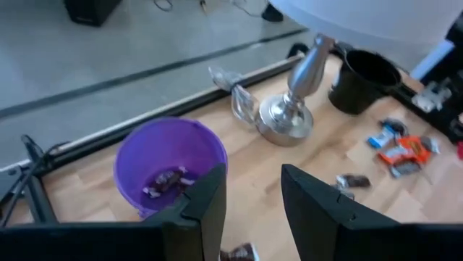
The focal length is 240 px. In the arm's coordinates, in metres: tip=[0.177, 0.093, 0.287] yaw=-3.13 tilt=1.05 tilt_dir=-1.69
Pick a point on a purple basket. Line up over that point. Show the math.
Purple basket: pixel (170, 167)
Going straight down, the gripper lands: below the picture
Error right in the picture ≈ -0.064 m
Error up in the picture ≈ 0.165 m
Picture right, in the arm's axes = (cos(yaw), sin(yaw)) = (cos(-3.13), sin(-3.13)) = (-1.000, -0.012)
Picture up, in the arm's axes = (-sin(yaw), cos(yaw)) = (0.012, -1.000)
Move = error right * picture right + error up * picture up = -0.064 * (-1.000, -0.012) + 0.165 * (0.012, -1.000) = (0.066, -0.164) m
New position = tip + move = (0.177, 0.093) + (0.066, -0.164) = (0.243, -0.071) m
Distance to move = sqrt(0.066^2 + (-0.164)^2) = 0.177 m
Lined up before moving (within 0.02 m)? 0.177 >= 0.02, so no
